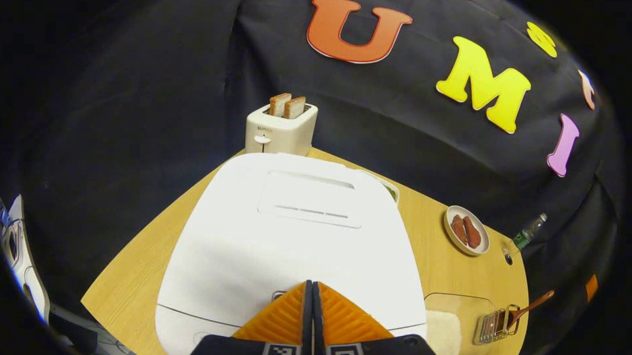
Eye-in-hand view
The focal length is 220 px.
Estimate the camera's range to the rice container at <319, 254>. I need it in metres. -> About 0.168 m from the camera.
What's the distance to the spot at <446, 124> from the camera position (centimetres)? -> I'd say 56.0 cm.
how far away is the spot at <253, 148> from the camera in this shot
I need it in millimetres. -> That's 431 mm.
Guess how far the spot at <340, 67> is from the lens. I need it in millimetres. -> That's 572 mm.
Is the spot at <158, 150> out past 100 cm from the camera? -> no
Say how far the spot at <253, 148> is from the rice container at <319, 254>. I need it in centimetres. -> roughly 33.0 cm
